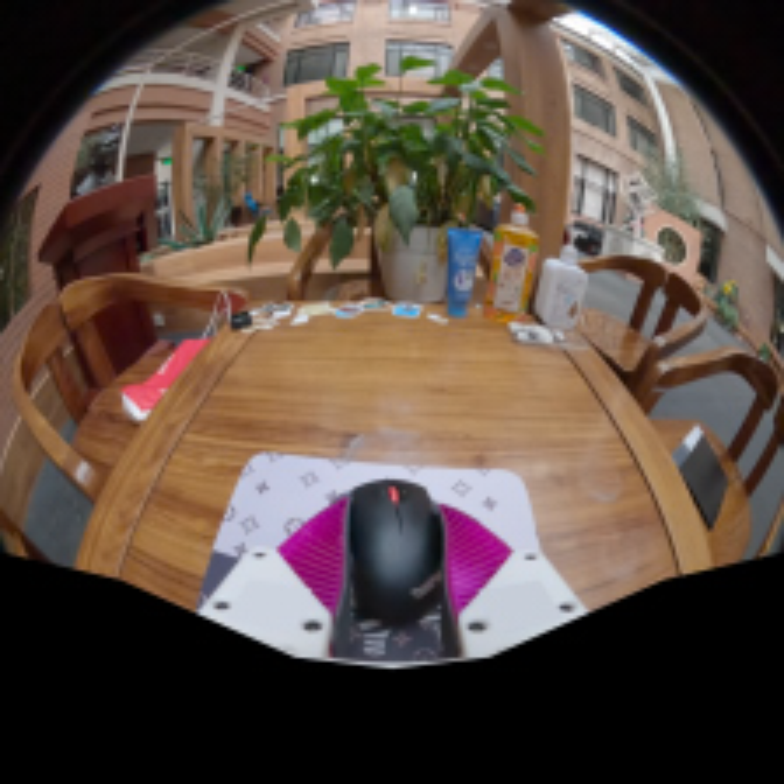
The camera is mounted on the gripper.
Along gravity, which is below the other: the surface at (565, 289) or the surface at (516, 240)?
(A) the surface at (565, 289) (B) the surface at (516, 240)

(A)

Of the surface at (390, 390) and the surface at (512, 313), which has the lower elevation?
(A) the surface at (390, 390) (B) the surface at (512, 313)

(A)

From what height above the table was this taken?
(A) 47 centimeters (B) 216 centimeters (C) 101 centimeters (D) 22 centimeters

(D)

